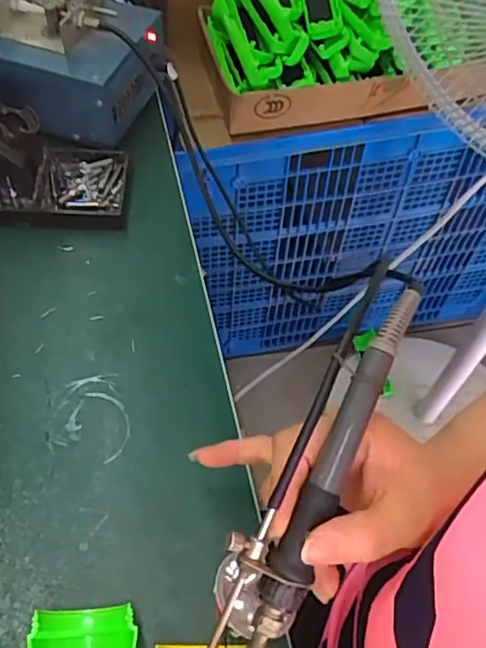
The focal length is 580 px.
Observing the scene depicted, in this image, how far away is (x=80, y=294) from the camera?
0.42 metres

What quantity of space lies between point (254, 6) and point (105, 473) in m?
0.64

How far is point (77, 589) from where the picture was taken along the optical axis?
31.0cm

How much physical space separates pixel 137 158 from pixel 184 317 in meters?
0.18

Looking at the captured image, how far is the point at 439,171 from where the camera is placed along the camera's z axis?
93.9cm

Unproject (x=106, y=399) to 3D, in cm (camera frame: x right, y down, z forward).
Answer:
(-9.0, 5.0, 37.6)

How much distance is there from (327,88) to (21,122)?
0.45 metres

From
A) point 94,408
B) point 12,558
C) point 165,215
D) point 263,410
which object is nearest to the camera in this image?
point 12,558

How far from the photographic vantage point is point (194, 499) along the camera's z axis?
34.9 centimetres

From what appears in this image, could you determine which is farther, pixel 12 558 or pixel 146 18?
pixel 146 18

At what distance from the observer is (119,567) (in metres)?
0.32

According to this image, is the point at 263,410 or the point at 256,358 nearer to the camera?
the point at 263,410

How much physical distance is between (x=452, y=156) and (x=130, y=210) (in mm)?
630

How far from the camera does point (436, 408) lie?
112.1cm

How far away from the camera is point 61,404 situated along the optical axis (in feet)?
1.21

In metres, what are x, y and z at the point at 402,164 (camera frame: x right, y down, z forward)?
(0.231, -0.234, 0.904)

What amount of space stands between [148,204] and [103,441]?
20.9cm

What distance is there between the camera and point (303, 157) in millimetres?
840

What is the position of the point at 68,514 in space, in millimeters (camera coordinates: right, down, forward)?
(-103, 113, 331)

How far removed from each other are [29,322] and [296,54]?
54.4 cm

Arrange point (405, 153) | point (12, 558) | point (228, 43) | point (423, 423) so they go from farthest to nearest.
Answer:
point (423, 423)
point (405, 153)
point (228, 43)
point (12, 558)

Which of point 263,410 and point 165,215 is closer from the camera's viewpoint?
point 165,215

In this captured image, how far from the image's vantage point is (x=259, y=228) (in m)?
0.94
